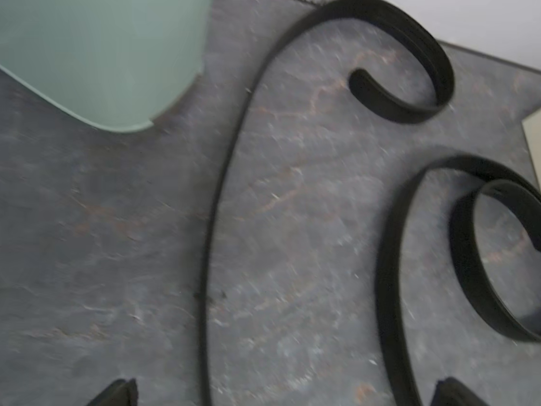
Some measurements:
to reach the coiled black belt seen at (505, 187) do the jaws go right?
Yes
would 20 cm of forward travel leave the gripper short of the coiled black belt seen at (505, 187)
Yes
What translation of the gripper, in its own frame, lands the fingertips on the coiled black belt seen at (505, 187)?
28.4 cm to the right; 7.8 cm down; 31.5 cm forward
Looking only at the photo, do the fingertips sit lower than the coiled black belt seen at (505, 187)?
Yes
